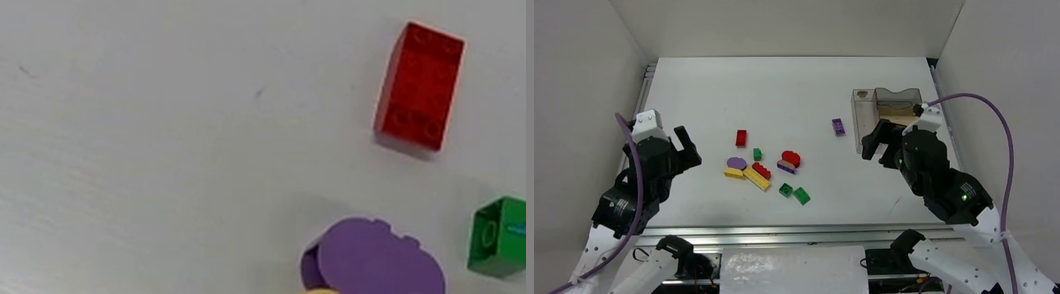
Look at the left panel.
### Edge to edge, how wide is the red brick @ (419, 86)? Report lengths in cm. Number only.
3.6

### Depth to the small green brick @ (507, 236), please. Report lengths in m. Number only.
0.405

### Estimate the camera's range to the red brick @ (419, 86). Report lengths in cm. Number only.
43.1

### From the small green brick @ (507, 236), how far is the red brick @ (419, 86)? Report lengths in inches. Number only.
3.4

